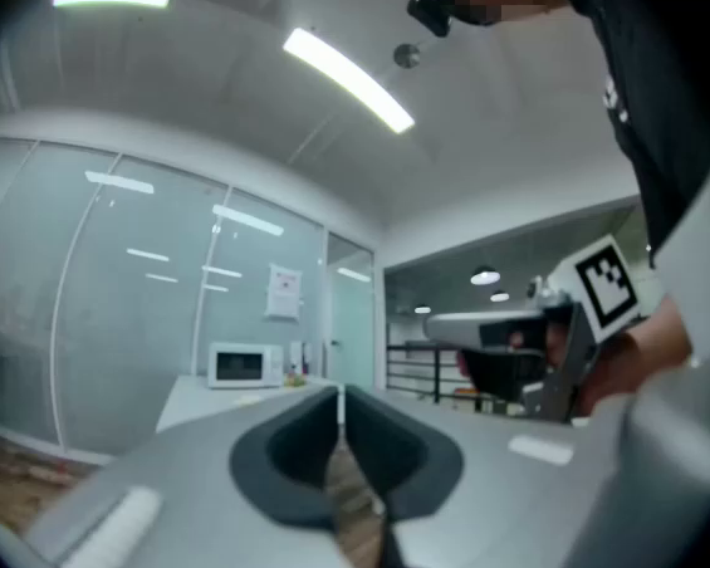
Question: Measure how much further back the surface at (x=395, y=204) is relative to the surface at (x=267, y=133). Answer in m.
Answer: Roughly 1.13 meters.

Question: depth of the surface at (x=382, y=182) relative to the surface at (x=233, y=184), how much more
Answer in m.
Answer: Roughly 1.58 meters.

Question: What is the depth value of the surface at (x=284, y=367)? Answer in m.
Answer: Roughly 1.48 meters.

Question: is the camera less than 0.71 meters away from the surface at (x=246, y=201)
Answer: No.

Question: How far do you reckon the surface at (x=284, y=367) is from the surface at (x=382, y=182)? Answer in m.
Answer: Roughly 3.07 meters.

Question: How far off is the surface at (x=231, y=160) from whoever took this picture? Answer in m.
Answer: Roughly 1.46 meters.

